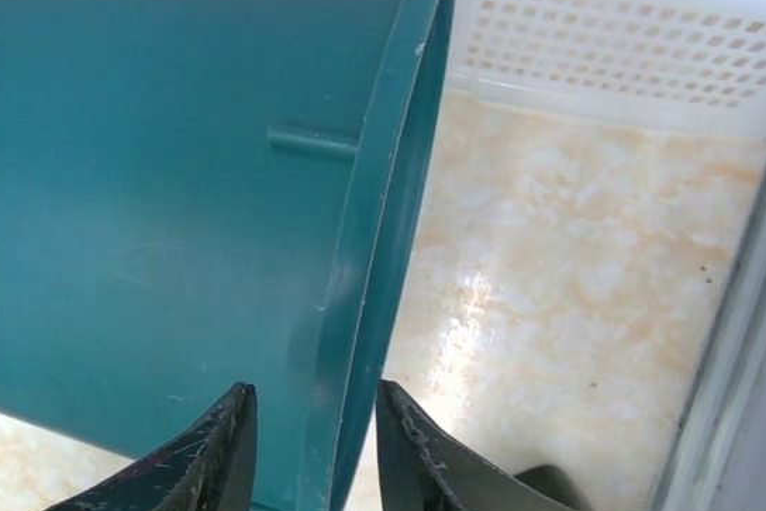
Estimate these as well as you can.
If the camera had to face the smooth teal container at (80, 163) squarely, which way would it rotate, right or left?
A: left B: right
A
Is the smooth teal container at (80, 163)'s pixel x-coordinate less than half the image width?
A: yes B: no
A
